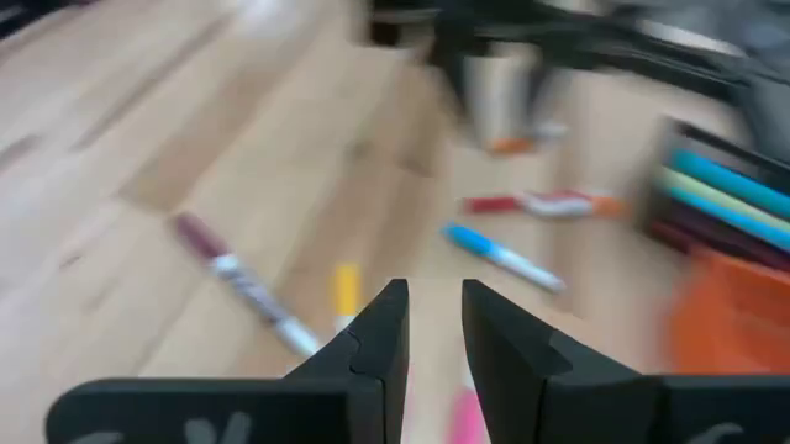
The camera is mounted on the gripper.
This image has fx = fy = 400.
<question>Vertical offset of the orange bin at x=736, y=302 w.r.t. gripper axis, end-effector frame. (in m)</question>
<answer>0.093 m down</answer>
<question>The marker at x=467, y=238 sits on which side of the fingers, left or right?</question>
<answer>Right</answer>
<question>In the direction the fingers point, how far is the marker at x=467, y=238 ahead of the jaws? (in m)</question>
<answer>0.174 m</answer>
<question>Along the approach direction, how far is the orange bin at x=736, y=302 past the fingertips? (in m)</question>
<answer>0.145 m</answer>
<question>Checking alignment with the orange bin at x=736, y=302: does the arm go left or right?</question>
<answer>Right</answer>
